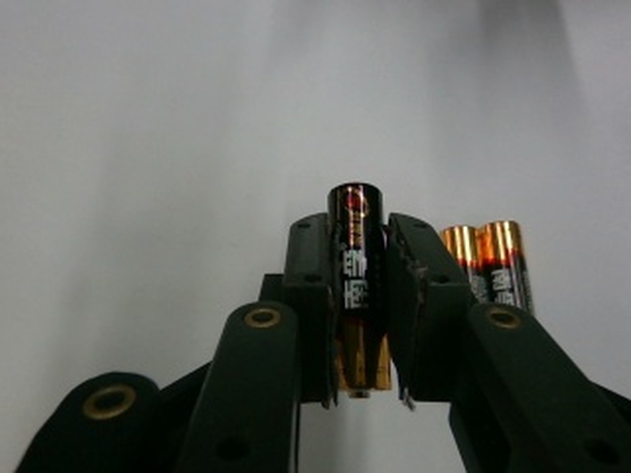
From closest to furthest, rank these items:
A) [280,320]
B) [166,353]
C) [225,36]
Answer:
1. [280,320]
2. [166,353]
3. [225,36]

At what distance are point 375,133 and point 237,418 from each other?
0.143 m

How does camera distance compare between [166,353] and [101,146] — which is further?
[101,146]

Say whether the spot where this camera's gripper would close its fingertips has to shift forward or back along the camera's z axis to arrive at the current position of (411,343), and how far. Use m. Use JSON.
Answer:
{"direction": "back", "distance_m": 0.037}

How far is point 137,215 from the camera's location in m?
0.159

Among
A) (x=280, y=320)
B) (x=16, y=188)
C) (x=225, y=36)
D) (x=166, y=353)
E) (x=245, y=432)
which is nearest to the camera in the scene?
(x=245, y=432)

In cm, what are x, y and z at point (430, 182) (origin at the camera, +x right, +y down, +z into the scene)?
(4.5, -2.1, 16.6)

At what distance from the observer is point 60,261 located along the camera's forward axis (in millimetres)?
151

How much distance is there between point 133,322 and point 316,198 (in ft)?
0.254

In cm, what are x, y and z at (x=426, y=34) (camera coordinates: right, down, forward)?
(5.2, -9.4, 19.8)

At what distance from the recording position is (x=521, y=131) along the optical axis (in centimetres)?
17.6

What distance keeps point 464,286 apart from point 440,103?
130mm

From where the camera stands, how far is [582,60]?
0.193 meters

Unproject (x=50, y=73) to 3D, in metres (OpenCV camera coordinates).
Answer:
(-0.116, -0.071, 0.186)

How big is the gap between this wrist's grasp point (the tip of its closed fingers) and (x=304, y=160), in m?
0.069

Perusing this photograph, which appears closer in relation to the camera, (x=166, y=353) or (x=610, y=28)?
(x=166, y=353)

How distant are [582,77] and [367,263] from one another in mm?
161

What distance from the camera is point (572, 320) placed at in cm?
14.4

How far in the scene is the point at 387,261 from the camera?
0.320 feet

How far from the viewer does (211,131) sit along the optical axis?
0.175 meters

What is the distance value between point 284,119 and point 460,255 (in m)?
0.089

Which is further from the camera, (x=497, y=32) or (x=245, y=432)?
(x=497, y=32)

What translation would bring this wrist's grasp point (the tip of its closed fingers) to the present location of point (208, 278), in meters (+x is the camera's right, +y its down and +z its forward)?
(-0.047, 0.007, 0.035)

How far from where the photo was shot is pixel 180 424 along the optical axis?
63 mm

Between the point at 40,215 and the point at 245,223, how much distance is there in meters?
0.076

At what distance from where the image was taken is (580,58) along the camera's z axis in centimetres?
19.3

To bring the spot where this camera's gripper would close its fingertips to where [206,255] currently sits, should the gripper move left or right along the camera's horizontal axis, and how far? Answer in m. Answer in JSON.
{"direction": "left", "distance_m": 0.049}
